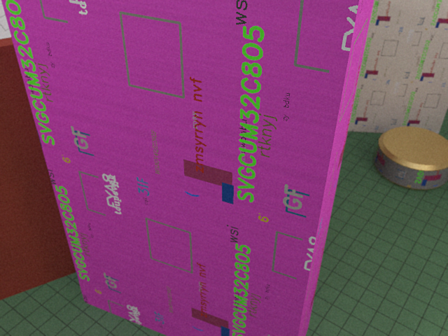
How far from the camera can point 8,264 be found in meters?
0.394

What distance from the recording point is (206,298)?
1.090ft

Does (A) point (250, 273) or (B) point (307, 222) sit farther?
(A) point (250, 273)

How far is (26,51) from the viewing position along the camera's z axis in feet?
0.870

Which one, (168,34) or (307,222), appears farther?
(307,222)

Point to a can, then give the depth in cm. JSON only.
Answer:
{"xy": [413, 157], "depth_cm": 52.2}

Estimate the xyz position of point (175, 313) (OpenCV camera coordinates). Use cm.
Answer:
(-3.7, 11.1, 36.0)

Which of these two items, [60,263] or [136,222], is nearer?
[136,222]

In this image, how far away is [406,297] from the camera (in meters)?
0.417

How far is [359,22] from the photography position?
0.645 feet

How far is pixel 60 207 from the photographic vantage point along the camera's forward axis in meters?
0.341

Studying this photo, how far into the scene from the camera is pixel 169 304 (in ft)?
1.170

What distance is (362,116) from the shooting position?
0.610m

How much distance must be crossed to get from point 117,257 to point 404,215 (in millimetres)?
308

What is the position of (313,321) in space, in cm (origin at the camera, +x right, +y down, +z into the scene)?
(7.5, 12.8, 39.7)

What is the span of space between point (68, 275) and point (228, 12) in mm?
317

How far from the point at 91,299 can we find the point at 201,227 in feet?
0.543

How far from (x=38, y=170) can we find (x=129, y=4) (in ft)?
0.610
